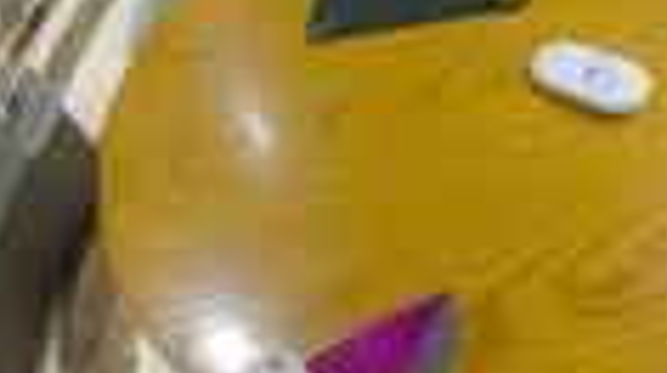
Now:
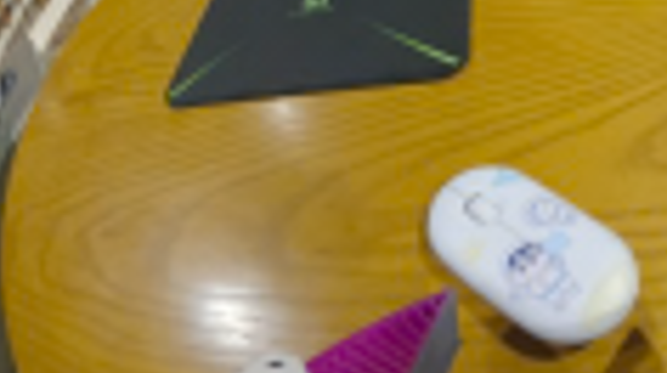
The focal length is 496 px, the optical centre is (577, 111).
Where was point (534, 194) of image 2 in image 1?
[590, 49]
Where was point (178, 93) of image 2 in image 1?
[316, 34]
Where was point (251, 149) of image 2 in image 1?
[394, 55]
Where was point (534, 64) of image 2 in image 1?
out of view
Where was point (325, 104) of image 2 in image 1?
[443, 27]
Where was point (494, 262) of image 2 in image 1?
[576, 78]
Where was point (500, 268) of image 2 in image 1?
[579, 80]
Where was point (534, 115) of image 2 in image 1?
[576, 23]
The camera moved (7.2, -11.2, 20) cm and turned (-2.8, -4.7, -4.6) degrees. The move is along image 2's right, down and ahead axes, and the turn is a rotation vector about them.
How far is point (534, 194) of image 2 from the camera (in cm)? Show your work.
Match in image 1: (590, 49)
Lens distortion: small
Without the rotation = (590, 49) rotated by (2.8, 4.7, 4.6) degrees = (637, 27)
Parallax in y = 27 - 194 = -167 px
Pixels from centre = 27 - 111 = -84 px
Depth = (focal length * move down - pixels from centre * move ahead) / parallax = (496 * (-11.2) - (-84) * 20) / (-167) = (-5555.2 - (-1680)) / (-167) = -3875.2 / (-167) = 23.2 cm
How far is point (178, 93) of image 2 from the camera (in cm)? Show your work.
Match in image 1: (316, 34)
Lens distortion: too large to triangulate
Depth ≈ 28.1 cm
